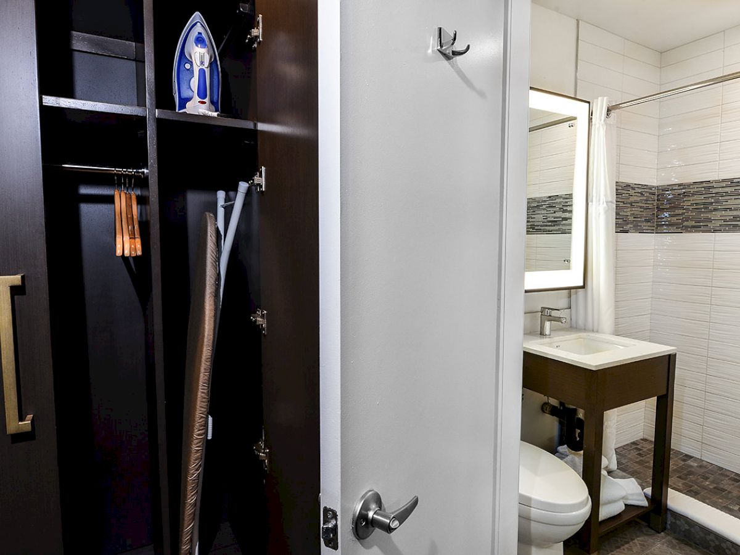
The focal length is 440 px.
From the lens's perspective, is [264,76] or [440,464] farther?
[264,76]

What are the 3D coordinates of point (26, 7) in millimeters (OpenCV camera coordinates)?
(-788, -619, 1015)

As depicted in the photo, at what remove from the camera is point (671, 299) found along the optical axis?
281 cm

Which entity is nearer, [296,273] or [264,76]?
[296,273]

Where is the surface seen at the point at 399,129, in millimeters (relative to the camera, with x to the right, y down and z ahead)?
(50, -247, 739)

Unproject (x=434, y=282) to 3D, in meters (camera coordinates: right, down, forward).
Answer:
(0.12, 0.01, 0.82)

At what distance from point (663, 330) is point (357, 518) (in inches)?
113

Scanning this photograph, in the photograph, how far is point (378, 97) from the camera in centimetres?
70

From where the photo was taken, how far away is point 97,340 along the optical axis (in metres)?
1.53

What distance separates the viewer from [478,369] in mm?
946

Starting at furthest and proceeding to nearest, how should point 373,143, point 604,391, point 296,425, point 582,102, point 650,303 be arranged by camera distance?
point 650,303 → point 582,102 → point 604,391 → point 296,425 → point 373,143

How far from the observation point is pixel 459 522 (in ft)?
3.04

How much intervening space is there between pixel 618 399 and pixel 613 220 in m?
0.97

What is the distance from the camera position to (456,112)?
2.80ft

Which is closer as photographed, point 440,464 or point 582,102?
point 440,464

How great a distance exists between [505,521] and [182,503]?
0.86 metres

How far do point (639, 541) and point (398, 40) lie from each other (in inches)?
93.9

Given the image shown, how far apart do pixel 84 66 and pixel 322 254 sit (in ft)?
4.37

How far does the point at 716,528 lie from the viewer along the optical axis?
1957mm

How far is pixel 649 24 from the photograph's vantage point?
7.95ft

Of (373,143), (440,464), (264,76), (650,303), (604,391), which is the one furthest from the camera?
(650,303)

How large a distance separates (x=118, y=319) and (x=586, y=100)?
8.15 feet

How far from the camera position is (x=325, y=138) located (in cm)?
68
